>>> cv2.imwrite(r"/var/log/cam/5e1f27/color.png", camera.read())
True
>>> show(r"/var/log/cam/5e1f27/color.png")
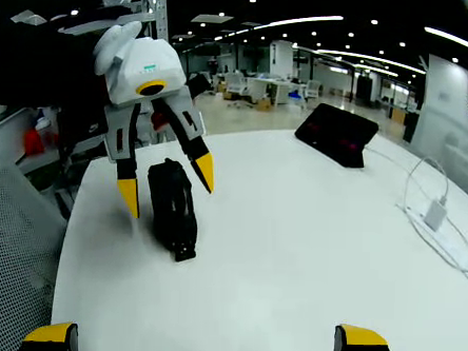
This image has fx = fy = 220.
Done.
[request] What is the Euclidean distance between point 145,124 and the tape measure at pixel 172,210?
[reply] 0.98 m
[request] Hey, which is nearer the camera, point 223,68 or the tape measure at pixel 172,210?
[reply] The tape measure at pixel 172,210
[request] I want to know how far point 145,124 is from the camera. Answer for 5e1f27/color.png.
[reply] 1.07 m
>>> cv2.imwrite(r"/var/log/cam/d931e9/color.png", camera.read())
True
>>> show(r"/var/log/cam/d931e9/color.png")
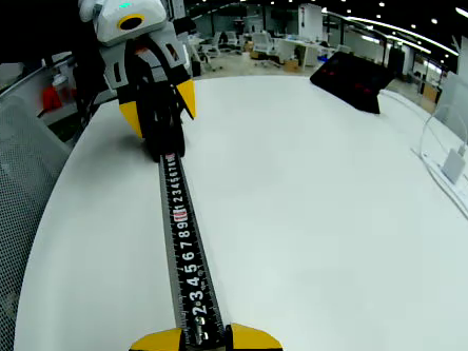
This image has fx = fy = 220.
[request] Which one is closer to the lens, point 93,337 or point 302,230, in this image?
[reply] Point 93,337
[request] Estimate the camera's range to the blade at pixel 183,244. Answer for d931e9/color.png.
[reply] 0.15 m
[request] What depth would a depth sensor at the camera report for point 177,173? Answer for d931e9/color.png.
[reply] 0.22 m
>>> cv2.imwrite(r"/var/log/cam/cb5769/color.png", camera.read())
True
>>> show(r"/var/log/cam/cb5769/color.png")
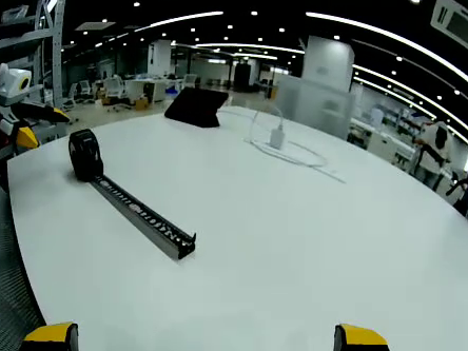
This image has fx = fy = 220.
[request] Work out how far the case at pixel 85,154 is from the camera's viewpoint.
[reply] 0.32 m
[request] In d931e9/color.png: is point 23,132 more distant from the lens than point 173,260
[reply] Yep
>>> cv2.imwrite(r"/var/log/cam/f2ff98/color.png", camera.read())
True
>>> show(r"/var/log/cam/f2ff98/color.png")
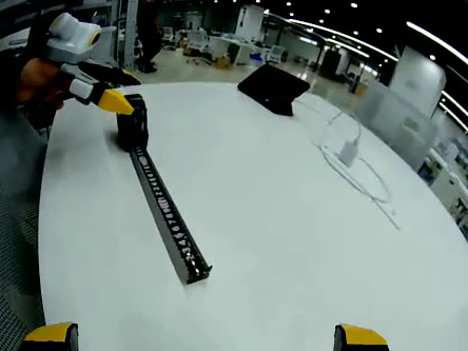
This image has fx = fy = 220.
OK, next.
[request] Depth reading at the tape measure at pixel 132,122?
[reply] 0.32 m
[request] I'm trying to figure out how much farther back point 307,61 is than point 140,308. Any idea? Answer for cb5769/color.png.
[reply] 4.35 m
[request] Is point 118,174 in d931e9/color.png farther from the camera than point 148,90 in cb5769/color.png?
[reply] Nope
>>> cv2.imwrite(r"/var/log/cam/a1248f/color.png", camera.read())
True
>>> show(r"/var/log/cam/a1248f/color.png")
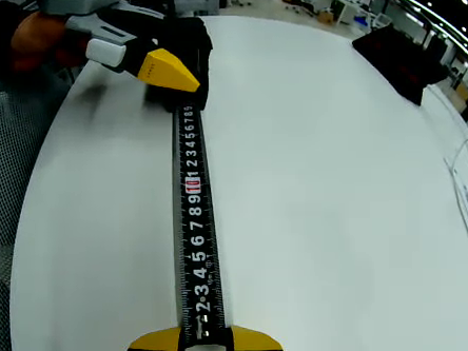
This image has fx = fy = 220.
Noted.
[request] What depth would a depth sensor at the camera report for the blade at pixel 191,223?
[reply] 0.12 m
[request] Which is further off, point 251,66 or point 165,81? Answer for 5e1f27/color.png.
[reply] Point 251,66
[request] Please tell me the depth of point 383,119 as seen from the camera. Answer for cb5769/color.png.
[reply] 3.44 m
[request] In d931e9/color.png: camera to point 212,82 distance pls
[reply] 0.54 m
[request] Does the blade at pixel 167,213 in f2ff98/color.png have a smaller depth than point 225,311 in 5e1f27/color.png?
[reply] Nope
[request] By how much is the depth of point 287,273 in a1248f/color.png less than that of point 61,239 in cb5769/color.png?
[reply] 0.07 m
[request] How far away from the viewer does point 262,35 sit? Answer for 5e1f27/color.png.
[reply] 5.35 m
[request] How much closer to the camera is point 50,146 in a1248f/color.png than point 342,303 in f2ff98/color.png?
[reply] 0.04 m
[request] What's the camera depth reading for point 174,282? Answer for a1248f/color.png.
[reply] 0.12 m
